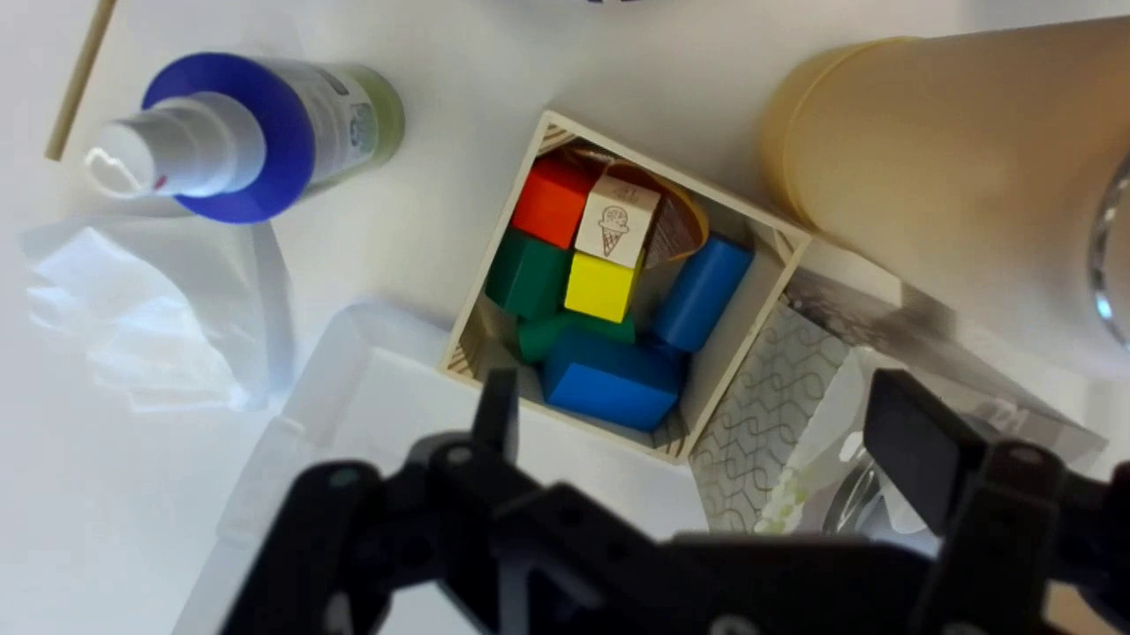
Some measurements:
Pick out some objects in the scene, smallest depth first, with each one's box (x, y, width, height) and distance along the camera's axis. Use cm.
- blue spray bottle: [85, 53, 319, 170]; 17.0 cm
- beige cylindrical container: [761, 18, 369, 359]; 17.8 cm
- patterned cardboard box: [691, 303, 415, 231]; 28.9 cm
- ice cream print block: [575, 176, 86, 92]; 29.2 cm
- red block: [511, 160, 84, 90]; 29.5 cm
- blue block: [542, 327, 138, 104]; 30.4 cm
- yellow block: [564, 252, 80, 71]; 30.7 cm
- green block: [485, 228, 85, 91]; 30.8 cm
- crumpled white tissue: [21, 215, 249, 197]; 31.0 cm
- blue block: [652, 234, 102, 119]; 32.7 cm
- green block: [517, 310, 119, 53]; 32.9 cm
- wooden box: [441, 112, 369, 350]; 33.3 cm
- white plastic tray: [173, 305, 533, 330]; 34.2 cm

